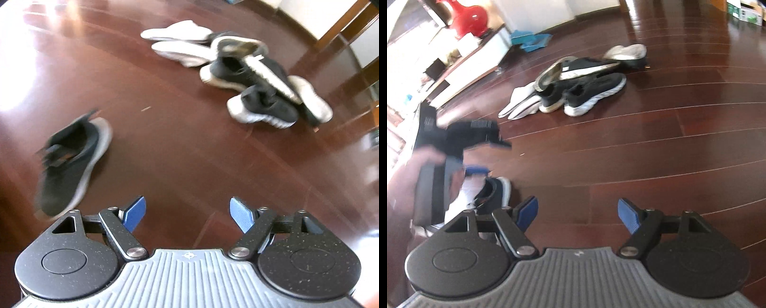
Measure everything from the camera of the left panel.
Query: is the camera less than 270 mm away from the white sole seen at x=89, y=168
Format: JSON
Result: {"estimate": false}
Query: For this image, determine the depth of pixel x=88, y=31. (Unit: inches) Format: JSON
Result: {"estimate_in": 19.2}
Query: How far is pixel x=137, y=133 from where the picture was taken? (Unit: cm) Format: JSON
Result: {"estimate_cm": 42.3}
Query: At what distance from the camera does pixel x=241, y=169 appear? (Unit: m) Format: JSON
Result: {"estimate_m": 0.453}
